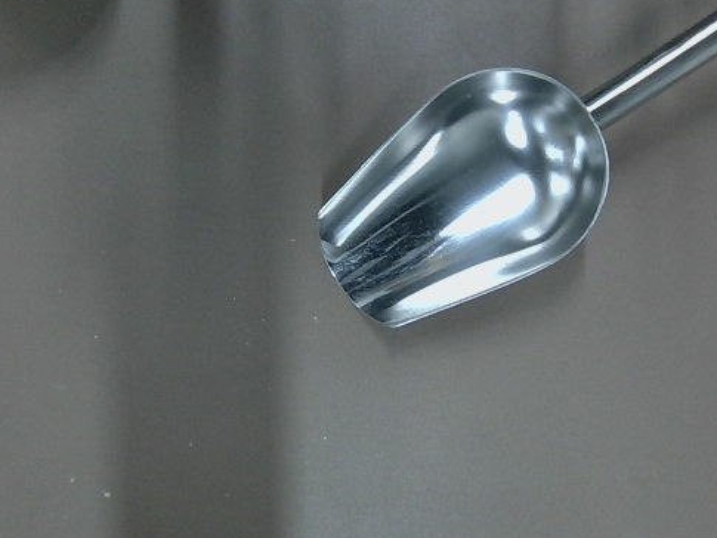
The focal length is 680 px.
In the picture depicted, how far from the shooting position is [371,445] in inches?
14.16

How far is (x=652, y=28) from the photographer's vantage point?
35.1 cm

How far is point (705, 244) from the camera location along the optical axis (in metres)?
0.350

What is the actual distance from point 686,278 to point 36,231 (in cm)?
34.2

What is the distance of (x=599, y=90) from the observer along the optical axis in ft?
1.048

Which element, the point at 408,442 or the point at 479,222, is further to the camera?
the point at 408,442

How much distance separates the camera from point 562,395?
1.161 ft

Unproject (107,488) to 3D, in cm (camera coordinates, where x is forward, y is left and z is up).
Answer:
(36.7, 13.1, -11.5)

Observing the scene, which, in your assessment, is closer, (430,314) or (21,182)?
(430,314)

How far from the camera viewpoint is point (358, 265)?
34.7 centimetres

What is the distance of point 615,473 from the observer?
0.353m

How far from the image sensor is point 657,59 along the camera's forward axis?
1.021ft

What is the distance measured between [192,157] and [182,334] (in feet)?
0.305

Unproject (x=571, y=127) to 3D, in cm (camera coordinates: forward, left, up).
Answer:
(31.8, -10.1, 6.7)

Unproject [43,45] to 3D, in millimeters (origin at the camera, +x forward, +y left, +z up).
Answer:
(367, 164, 117)

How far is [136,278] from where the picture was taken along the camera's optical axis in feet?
1.199

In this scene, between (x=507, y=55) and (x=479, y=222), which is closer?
(x=479, y=222)

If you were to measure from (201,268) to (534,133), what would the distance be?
183 millimetres

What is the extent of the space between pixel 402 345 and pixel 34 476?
0.204m

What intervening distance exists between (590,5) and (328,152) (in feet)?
0.518

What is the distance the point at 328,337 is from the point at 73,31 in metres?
0.208
